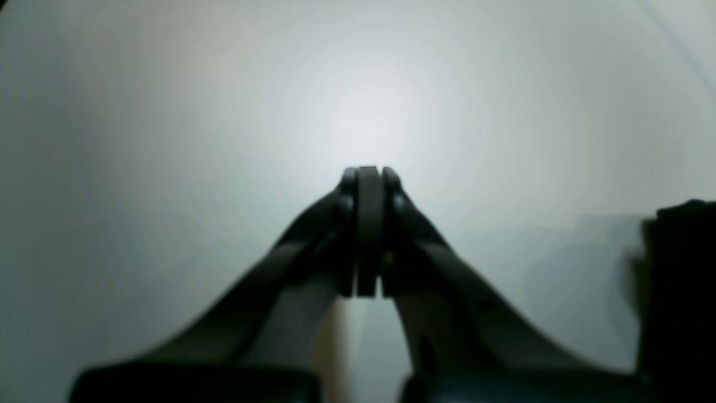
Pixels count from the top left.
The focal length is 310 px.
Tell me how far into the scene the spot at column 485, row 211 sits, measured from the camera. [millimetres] 183 mm.
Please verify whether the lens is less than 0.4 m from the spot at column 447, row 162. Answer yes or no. Yes.
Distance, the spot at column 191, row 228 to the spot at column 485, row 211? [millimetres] 166 mm.
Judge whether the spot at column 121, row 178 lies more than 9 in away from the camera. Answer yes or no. No.
